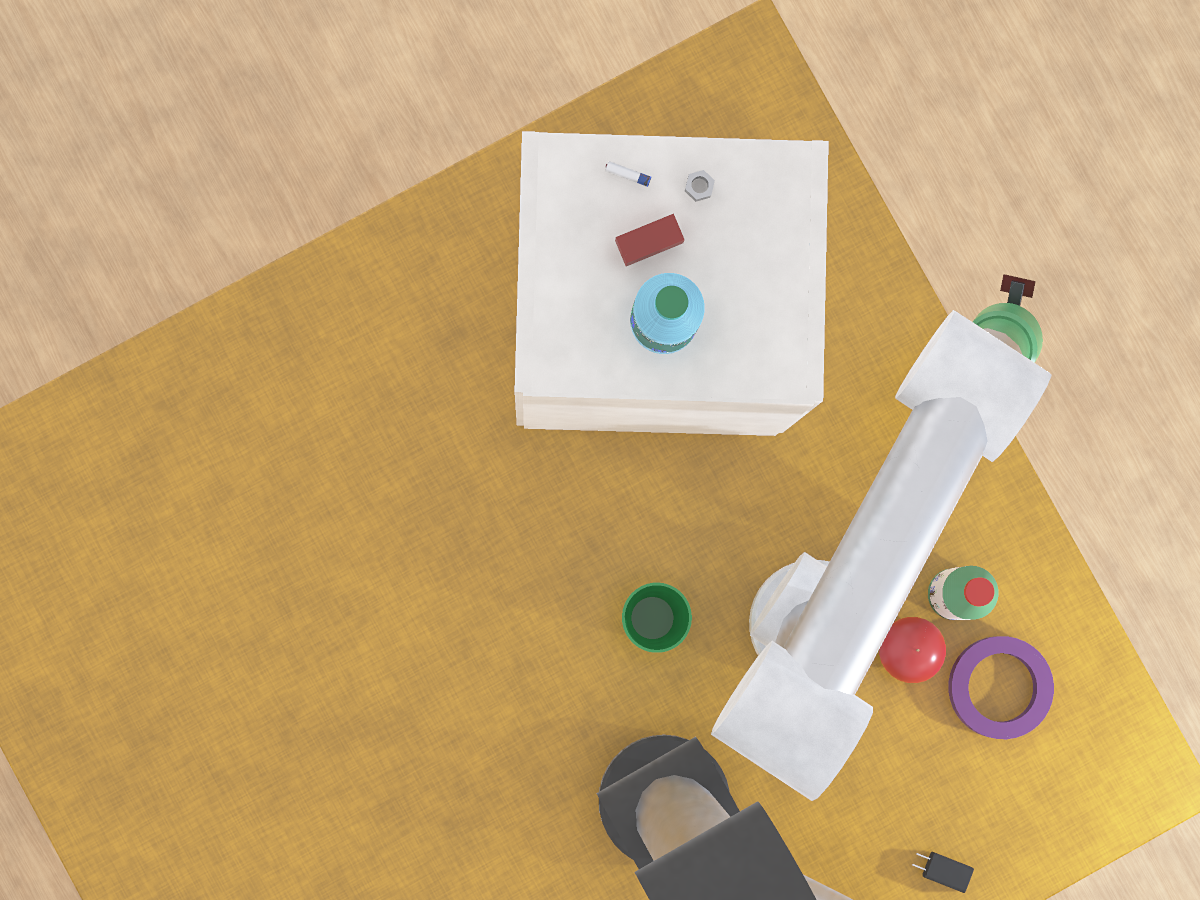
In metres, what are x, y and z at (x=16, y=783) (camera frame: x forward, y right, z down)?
(3.586, -0.803, 0.459)

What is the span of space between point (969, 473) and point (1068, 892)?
1244 mm

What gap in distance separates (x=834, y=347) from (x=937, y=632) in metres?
0.338

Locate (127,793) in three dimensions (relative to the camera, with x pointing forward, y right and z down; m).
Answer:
(2.854, -0.518, 0.376)

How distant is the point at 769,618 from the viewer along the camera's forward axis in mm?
2739

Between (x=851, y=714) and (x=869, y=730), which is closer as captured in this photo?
(x=851, y=714)

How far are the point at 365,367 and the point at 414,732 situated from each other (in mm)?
407

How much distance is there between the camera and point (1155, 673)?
11.937ft

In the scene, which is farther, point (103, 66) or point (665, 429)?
point (103, 66)

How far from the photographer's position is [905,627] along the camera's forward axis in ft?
9.293

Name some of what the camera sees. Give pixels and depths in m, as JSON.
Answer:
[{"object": "charger", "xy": [947, 871], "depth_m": 2.848}, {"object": "nut", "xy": [699, 176], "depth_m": 2.498}]

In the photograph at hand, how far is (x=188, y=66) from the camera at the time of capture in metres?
3.661

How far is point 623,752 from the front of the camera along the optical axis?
2839 mm

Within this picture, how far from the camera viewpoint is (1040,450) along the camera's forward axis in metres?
3.656

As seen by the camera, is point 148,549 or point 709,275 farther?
point 148,549

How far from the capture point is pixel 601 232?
250.4cm

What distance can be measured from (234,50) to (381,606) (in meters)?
1.112

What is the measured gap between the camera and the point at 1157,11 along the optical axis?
370.4cm
